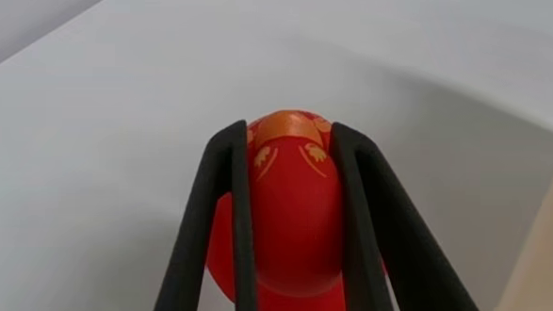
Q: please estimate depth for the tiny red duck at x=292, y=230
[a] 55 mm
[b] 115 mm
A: b
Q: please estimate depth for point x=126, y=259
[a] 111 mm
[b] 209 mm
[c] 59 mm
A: b
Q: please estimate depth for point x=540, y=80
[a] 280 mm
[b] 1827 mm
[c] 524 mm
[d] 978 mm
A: a
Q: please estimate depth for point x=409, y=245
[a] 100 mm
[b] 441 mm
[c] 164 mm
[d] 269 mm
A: a
